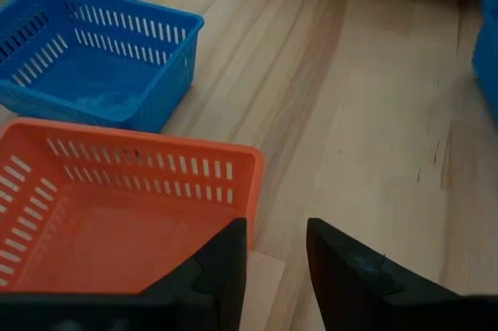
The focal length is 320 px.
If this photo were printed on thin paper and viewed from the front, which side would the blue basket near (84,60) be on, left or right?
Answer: left
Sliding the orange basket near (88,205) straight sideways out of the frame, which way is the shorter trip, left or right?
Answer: left
